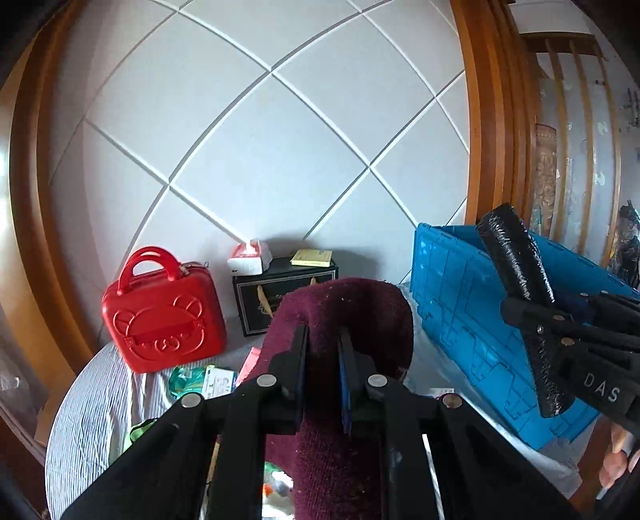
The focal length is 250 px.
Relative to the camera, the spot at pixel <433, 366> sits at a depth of 52 centimeters.
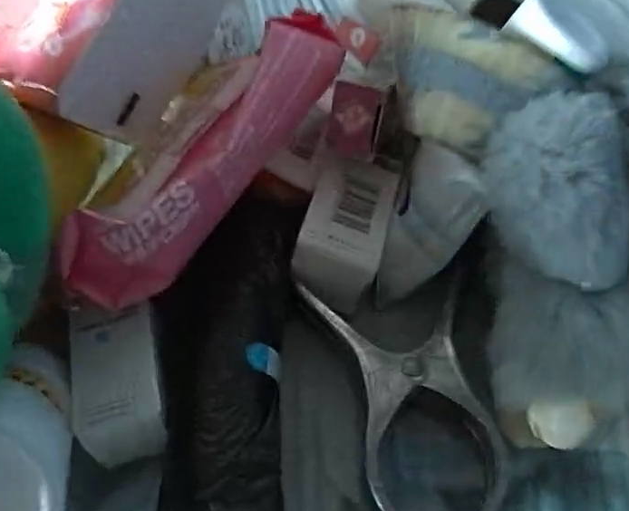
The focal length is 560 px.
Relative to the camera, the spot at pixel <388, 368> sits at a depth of 15 centimeters.
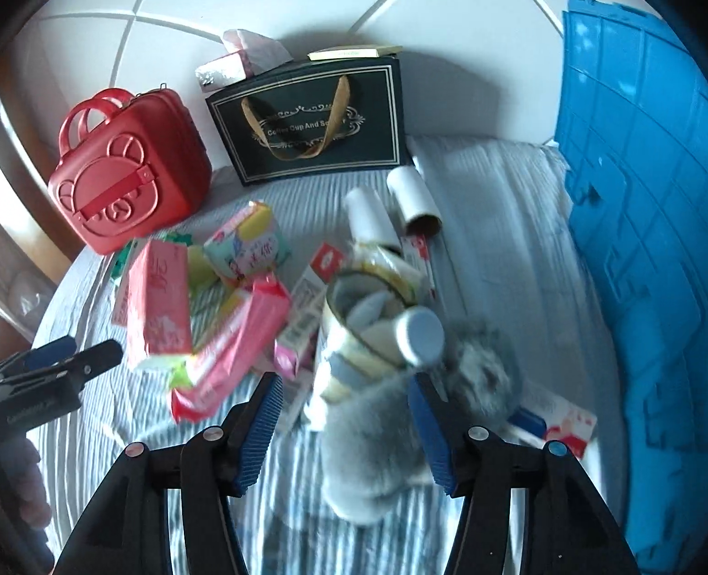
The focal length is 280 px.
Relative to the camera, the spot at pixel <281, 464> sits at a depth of 19 centimeters.
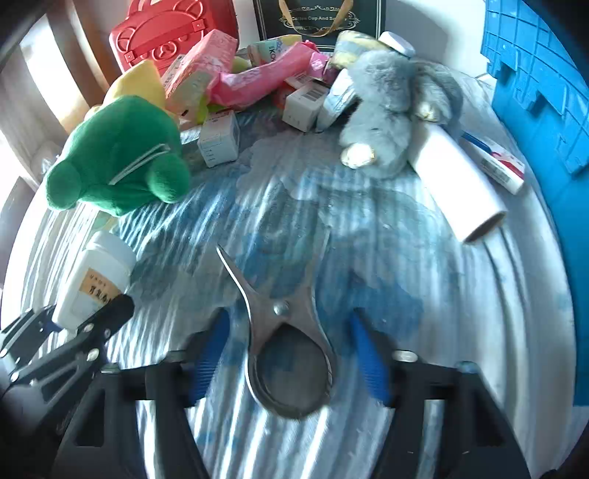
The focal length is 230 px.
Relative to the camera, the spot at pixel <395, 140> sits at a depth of 13 centimeters.
